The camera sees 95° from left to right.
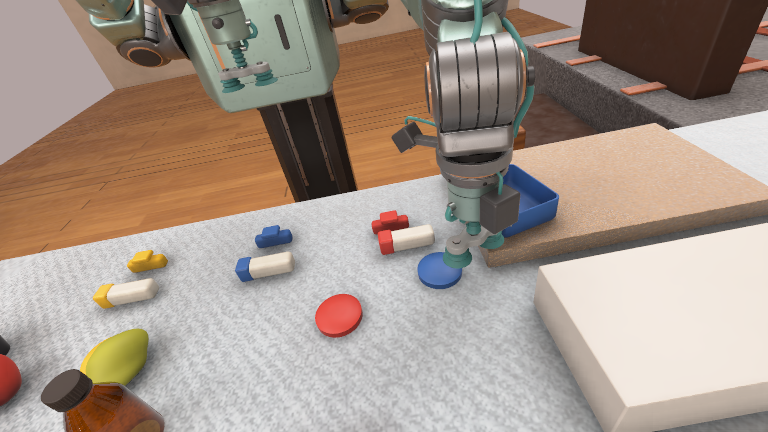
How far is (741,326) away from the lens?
0.28 m

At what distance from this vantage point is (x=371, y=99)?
3517 millimetres

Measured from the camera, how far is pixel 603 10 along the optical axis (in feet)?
4.38

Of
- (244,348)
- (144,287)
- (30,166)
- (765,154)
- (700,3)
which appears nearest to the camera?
(244,348)

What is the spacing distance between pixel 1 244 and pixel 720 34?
3.94 m

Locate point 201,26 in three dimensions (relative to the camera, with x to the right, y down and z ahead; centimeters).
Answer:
(-37.6, -39.1, 73.1)

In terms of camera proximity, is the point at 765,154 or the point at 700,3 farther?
the point at 700,3

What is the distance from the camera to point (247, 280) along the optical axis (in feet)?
1.62

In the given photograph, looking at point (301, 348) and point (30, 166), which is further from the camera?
point (30, 166)

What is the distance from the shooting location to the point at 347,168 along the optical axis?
1.20 meters

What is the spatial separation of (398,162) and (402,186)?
1883mm

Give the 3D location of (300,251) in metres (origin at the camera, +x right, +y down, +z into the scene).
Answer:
(-0.124, 0.053, 0.528)

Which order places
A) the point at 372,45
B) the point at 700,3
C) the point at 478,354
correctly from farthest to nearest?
the point at 372,45 → the point at 700,3 → the point at 478,354

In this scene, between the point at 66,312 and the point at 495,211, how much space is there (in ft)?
1.98

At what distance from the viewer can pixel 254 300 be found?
46.7 cm

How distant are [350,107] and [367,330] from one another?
10.737 feet

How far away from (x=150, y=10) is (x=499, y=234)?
0.86m

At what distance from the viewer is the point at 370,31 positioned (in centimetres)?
558.4

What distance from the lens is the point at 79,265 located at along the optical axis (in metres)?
0.59

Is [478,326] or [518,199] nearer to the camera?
[518,199]

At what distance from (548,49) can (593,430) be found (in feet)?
5.64

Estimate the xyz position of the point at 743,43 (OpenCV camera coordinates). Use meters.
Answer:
(0.972, -0.467, 0.959)

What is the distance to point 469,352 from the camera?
363mm
